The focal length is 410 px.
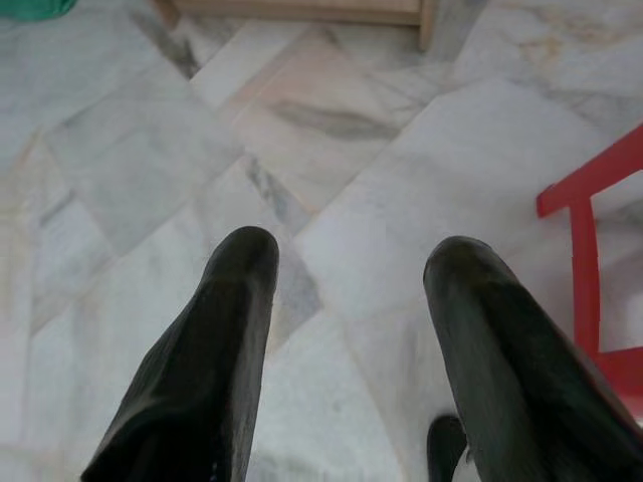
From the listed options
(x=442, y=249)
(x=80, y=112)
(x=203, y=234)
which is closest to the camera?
(x=442, y=249)

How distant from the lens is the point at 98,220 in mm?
833

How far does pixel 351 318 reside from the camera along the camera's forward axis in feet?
2.191

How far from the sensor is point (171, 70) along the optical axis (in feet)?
2.939

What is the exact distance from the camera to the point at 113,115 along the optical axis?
893 millimetres

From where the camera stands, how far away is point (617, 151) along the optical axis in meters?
0.474

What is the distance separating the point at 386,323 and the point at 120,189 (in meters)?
0.609

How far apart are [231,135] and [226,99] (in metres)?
0.087

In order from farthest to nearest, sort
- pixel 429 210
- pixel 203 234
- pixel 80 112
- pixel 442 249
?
1. pixel 80 112
2. pixel 203 234
3. pixel 429 210
4. pixel 442 249

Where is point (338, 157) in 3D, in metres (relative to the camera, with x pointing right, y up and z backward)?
(0.023, 0.159, -0.767)

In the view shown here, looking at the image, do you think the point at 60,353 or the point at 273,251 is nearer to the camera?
the point at 273,251

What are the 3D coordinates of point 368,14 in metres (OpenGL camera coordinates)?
(0.081, 0.436, -0.773)

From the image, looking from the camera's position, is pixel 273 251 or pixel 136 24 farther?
pixel 136 24

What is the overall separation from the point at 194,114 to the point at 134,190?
20.1 centimetres

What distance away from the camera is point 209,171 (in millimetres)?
811

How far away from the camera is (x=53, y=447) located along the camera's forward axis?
70.7 centimetres

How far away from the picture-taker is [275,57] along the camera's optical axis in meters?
0.859

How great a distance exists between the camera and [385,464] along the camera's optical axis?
599mm

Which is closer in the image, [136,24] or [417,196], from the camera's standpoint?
[417,196]

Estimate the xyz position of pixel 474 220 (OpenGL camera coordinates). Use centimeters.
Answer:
(25.0, 3.6, -68.1)

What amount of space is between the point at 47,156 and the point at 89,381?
0.513 meters

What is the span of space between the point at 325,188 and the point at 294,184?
2.32 inches

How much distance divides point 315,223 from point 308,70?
34.0 cm
